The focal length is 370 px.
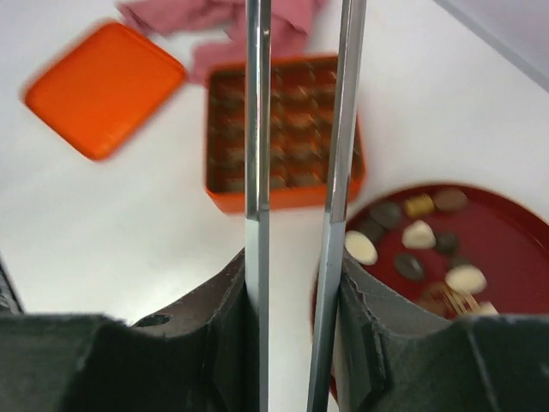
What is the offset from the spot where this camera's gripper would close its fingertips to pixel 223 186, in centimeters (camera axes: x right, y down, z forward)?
(-6.8, -4.0, 30.2)

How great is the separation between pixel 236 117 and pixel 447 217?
0.286 meters

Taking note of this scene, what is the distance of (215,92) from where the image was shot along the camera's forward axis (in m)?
0.475

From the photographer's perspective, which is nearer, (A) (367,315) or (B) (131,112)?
(A) (367,315)

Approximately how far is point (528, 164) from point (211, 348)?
506 mm

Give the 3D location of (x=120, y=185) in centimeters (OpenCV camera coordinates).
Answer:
(-20.0, -2.6, 49.7)

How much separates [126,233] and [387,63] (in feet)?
1.378

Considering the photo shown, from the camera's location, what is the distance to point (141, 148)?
20.18 inches

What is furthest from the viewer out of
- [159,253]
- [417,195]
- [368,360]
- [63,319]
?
[159,253]

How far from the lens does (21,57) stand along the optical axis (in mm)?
592

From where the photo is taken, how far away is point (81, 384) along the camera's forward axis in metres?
0.034

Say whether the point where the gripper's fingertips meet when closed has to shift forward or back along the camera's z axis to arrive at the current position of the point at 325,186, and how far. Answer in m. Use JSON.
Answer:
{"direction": "forward", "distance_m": 0.259}

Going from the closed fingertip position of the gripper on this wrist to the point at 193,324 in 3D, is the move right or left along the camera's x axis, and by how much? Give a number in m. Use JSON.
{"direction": "left", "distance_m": 0.023}

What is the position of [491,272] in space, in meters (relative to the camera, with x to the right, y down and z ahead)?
(0.245, 0.075, 0.402)

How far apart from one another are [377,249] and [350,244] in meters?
0.033

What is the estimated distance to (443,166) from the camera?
45.4 centimetres

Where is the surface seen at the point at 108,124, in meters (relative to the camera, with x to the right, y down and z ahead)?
(-0.229, -0.114, 0.526)

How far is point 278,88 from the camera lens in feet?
1.554

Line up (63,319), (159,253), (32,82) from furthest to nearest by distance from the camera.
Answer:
(32,82), (159,253), (63,319)

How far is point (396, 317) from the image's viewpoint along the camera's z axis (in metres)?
0.074

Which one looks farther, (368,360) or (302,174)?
(302,174)

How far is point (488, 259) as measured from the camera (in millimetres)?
407

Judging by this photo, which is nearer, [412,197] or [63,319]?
[63,319]

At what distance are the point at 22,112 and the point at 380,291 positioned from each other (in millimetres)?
627

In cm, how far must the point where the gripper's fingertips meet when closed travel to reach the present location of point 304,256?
29.2

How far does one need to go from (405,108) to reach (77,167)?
1.470 feet

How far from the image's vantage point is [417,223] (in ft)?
1.391
